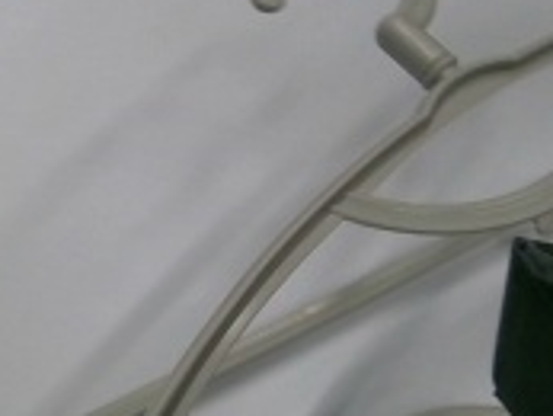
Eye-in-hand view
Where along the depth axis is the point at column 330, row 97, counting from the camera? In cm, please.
38.1

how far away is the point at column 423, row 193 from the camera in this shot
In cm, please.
33.8

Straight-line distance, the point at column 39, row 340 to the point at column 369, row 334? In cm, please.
13.4

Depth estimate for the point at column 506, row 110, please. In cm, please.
38.0

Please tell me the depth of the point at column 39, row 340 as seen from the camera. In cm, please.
27.2

